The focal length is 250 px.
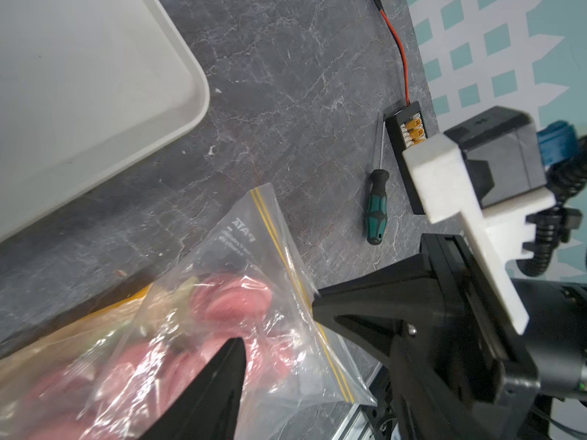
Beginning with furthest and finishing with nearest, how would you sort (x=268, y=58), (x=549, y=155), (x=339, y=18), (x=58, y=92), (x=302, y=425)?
(x=339, y=18)
(x=302, y=425)
(x=268, y=58)
(x=58, y=92)
(x=549, y=155)

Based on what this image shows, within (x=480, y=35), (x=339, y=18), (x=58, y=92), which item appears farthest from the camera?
(x=480, y=35)

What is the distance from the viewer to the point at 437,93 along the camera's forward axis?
418 mm

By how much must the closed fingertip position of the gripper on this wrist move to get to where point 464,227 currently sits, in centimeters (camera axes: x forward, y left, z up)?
(0.6, -6.7, 4.5)

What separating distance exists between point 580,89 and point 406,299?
414 millimetres

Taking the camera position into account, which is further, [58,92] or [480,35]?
[480,35]

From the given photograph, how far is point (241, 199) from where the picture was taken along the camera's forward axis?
0.21 meters

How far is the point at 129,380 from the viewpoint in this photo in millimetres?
158

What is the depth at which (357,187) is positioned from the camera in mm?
294

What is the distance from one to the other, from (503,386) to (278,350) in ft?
0.44

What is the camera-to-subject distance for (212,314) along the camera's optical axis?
6.93 inches

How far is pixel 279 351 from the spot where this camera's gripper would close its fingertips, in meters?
0.10

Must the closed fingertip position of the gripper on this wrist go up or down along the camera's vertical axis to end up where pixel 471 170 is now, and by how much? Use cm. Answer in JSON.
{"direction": "up", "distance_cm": 6.7}

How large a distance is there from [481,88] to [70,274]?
0.54m

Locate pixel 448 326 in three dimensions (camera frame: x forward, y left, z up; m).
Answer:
(0.120, -0.080, -0.051)

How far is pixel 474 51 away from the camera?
353mm

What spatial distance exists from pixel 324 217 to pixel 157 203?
153 millimetres

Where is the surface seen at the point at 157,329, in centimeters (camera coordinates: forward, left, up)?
(17.0, 8.7, -6.6)

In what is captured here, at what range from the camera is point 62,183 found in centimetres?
15.3

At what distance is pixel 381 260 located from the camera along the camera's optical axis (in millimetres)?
319

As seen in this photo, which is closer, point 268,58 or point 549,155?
point 549,155

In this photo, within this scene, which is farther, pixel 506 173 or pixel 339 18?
pixel 339 18

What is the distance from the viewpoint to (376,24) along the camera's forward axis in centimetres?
31.4

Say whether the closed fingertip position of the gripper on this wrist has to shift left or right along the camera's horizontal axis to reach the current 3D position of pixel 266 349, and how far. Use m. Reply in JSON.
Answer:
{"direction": "left", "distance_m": 0.027}

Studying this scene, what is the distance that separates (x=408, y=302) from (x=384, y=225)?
16.5 centimetres

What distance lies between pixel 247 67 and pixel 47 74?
12.9cm

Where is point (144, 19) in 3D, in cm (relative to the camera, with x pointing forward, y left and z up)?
(17.2, 9.9, 12.6)
